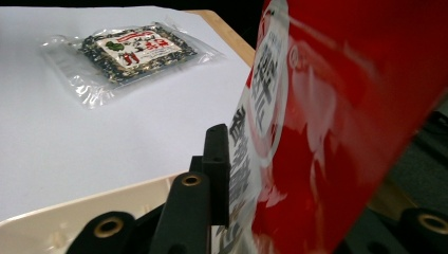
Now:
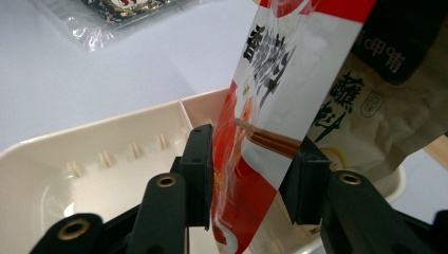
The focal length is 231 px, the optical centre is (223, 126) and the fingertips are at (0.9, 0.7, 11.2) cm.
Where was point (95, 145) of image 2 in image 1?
[81, 217]
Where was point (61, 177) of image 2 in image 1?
[42, 248]
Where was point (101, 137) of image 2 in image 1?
[88, 210]
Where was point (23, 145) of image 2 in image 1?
[11, 221]
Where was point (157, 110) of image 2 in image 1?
[145, 186]
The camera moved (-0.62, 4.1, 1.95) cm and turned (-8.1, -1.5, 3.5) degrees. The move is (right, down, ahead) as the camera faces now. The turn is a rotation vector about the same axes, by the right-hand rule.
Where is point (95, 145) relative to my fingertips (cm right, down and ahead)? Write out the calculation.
Same point in image 1: (81, 217)
Lens distortion: small
Corrected for the turn = (81, 217) rotated by (8.1, 1.5, -3.5) degrees = (100, 188)
Parallax in y = 188 - 145 = 43 px
Pixels from centre = 188 - 126 = 62 px
Depth = (focal length · move down - pixels from centre · move ahead) / parallax = (231 · 4.1 - 62 · 1.95) / 43 = (947.1 - 120.9) / 43 = 826.2 / 43 = 19.2 cm
Right of the camera = (x - centre x) · depth / focal length = (95 - 223) · 19.2 / 231 = -10.6 cm
Down from the camera = (y - centre y) · depth / focal length = (145 - 126) · 19.2 / 231 = 1.6 cm
From the fingertips = (right, down, depth) - fingertips = (-10.6, 1.6, 19.2) - (0.9, 0.7, 11.2) = (-11.5, 0.9, 8.0) cm
Between the fingers? no
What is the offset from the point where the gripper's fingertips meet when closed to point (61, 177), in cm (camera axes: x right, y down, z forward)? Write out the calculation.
Same point in image 1: (42, 248)
Lens distortion: small
Corrected for the turn = (42, 248) rotated by (8.1, 1.5, -3.5) degrees = (69, 217)
Parallax in y = 217 - 177 = 40 px
Pixels from centre = 217 - 126 = 91 px
Depth = (focal length · move down - pixels from centre · move ahead) / parallax = (231 · 4.1 - 91 · 1.95) / 40 = (947.1 - 177.45) / 40 = 769.65 / 40 = 19.2 cm
Right of the camera = (x - centre x) · depth / focal length = (61 - 223) · 19.2 / 231 = -13.5 cm
Down from the camera = (y - centre y) · depth / focal length = (177 - 126) · 19.2 / 231 = 4.2 cm
From the fingertips = (right, down, depth) - fingertips = (-13.5, 4.2, 19.2) - (0.9, 0.7, 11.2) = (-14.4, 3.5, 8.0) cm
Between the fingers? no
